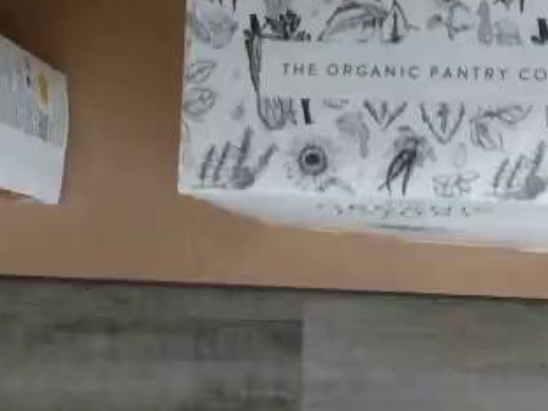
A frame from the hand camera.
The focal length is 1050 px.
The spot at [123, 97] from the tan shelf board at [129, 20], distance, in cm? 3.5 cm
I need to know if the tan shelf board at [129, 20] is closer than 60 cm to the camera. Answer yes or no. Yes
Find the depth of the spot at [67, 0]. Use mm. 472 mm
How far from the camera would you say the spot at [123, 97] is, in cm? 46.5 cm
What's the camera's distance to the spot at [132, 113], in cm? 46.4 cm
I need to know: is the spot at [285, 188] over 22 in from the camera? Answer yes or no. No
